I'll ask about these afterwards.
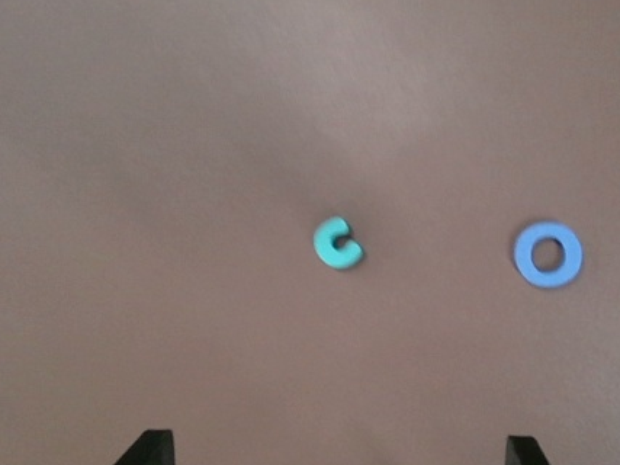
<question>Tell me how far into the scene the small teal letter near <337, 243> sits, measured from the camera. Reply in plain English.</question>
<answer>The distance between the lens and the small teal letter near <337, 243> is 303 millimeters.</answer>
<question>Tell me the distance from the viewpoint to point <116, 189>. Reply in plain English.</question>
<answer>Seen from the camera, point <116, 189> lies at a depth of 337 millimeters.</answer>
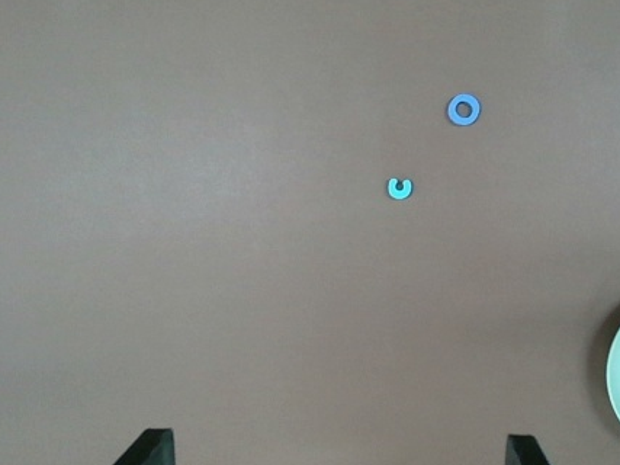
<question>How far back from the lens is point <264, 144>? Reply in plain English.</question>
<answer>Judging by eye, point <264, 144> is 631 millimeters from the camera.</answer>
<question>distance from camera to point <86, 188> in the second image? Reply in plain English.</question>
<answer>Along the camera's viewing axis, point <86, 188> in the second image is 662 millimeters out.</answer>
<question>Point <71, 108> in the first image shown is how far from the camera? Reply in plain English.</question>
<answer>The camera is separated from point <71, 108> in the first image shown by 344 millimeters.</answer>
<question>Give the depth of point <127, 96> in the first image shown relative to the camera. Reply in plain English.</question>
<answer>The estimated depth of point <127, 96> in the first image shown from the camera is 335 millimeters.</answer>
